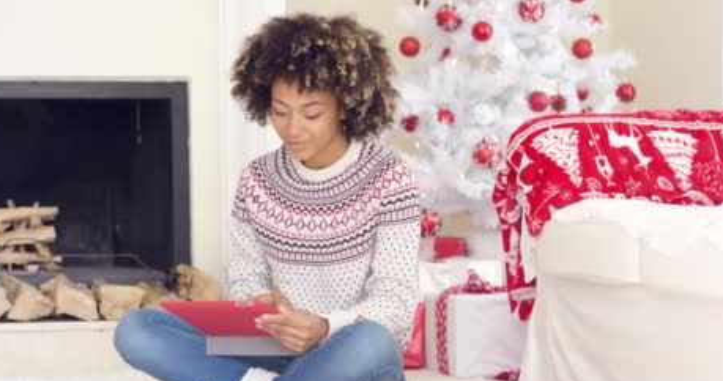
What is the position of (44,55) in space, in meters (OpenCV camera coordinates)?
(-0.78, -0.33, 3.51)

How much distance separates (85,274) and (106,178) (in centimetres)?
36

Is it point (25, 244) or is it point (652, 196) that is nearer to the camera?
point (652, 196)

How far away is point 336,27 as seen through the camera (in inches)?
99.4

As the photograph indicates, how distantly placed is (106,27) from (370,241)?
1.30 metres

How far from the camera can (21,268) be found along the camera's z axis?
144 inches

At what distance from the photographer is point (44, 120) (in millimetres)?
3799

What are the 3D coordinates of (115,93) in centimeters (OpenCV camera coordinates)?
(-61, -24, 354)

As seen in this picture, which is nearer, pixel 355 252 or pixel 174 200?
pixel 355 252

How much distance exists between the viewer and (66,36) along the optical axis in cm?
352

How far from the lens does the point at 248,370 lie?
252 centimetres

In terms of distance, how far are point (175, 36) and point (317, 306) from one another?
4.02 feet

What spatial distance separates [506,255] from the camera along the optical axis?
2.96 metres

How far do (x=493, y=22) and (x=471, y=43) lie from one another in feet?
0.27

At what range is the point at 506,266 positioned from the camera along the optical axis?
298cm

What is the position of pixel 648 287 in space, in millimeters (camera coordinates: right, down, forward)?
(483, 163, 2409)

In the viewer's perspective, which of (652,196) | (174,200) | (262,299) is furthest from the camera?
(174,200)

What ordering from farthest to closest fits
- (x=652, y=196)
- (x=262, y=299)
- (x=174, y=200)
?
(x=174, y=200) > (x=652, y=196) > (x=262, y=299)

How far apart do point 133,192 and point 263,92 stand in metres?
1.30

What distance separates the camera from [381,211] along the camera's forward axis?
8.21 ft

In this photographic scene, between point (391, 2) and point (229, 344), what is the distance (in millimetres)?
2379

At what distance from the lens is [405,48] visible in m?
4.05

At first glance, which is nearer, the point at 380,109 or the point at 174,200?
the point at 380,109
